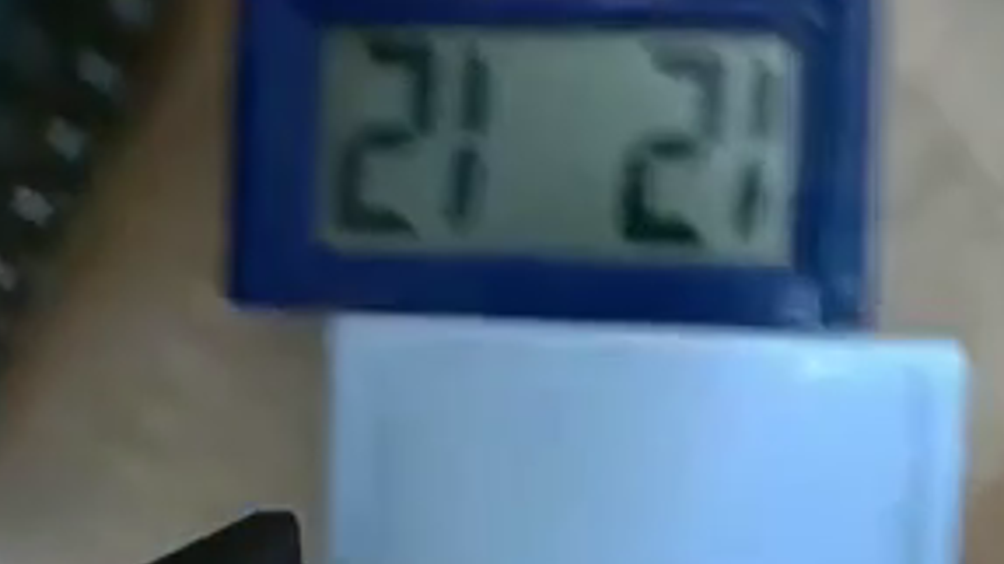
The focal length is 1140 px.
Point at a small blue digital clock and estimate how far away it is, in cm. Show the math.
Pixel: (568, 152)
Edges: (236, 129), (872, 147)
Size in pixels = sqrt((872 - 236)^2 + (147 - 129)^2) = 636 px
Actual size ≈ 5.9 cm
Depth = focal length * actual size / size in pixels = 1140 * 5.9 / 636 = 10.6 cm
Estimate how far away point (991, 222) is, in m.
0.122
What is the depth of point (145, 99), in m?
0.119
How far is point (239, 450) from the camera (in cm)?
12.2
